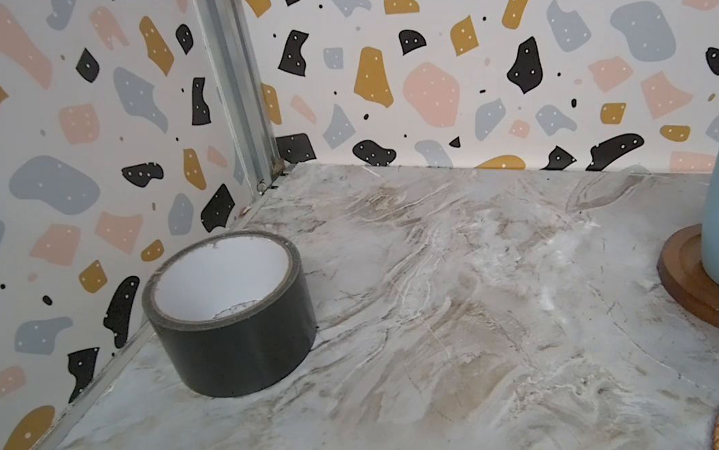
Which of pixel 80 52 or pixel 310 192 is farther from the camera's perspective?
pixel 310 192

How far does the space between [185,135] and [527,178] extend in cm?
32.6

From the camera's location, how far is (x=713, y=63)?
0.400 metres

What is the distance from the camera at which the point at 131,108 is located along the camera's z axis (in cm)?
41.3

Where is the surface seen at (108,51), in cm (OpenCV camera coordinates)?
(-18.8, -11.8, 39.4)

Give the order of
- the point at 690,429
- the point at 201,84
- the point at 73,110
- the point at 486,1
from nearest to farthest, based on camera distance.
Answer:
the point at 690,429 < the point at 73,110 < the point at 486,1 < the point at 201,84

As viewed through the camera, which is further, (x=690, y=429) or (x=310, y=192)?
(x=310, y=192)

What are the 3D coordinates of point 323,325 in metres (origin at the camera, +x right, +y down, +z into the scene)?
(-0.023, 0.065, 0.304)

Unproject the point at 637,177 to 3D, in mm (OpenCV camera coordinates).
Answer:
(255, -39, 407)

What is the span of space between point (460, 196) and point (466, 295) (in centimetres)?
13.7

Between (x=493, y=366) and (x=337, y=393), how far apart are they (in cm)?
9.1

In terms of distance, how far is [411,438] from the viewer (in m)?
0.221

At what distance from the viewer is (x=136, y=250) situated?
41.0cm

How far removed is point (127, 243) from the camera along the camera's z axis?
403 millimetres

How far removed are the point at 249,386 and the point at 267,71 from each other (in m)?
0.358

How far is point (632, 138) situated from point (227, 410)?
0.430m

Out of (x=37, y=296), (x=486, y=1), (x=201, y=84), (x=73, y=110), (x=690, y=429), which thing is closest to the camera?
(x=690, y=429)

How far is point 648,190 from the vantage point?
15.14 inches

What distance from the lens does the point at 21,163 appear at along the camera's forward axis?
32.8cm

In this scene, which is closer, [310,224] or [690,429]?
[690,429]

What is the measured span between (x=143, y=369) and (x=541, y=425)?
243 mm

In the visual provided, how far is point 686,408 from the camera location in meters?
0.209

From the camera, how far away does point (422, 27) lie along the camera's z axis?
0.462m
